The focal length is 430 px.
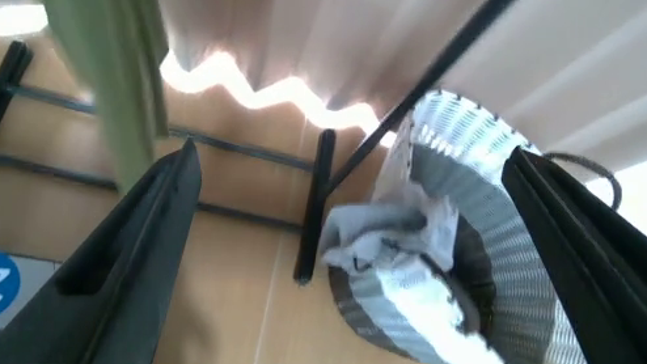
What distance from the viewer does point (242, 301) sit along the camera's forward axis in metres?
0.945

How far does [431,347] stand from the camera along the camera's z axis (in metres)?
0.713

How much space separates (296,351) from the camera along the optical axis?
3.120 ft

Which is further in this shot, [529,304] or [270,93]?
[270,93]

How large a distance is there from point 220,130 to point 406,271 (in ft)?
2.005

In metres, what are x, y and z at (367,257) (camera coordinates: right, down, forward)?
(0.062, 0.105, 0.597)

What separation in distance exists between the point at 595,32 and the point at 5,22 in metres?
1.226

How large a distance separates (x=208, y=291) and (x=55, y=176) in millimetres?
406

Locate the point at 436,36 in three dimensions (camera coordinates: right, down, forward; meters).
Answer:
(0.232, -0.298, 0.867)

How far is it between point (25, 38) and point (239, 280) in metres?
0.727

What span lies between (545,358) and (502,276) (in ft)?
0.648

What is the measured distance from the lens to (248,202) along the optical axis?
1007 mm

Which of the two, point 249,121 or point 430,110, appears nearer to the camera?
point 430,110

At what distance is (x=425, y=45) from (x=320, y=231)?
1.575 feet

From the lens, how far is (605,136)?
103.6cm

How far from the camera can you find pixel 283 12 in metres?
0.834

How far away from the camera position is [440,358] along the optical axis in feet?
2.361

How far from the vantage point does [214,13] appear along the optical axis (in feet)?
2.887

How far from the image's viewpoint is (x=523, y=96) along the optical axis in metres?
0.971

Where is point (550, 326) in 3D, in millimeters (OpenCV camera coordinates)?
(408, 260, 759)
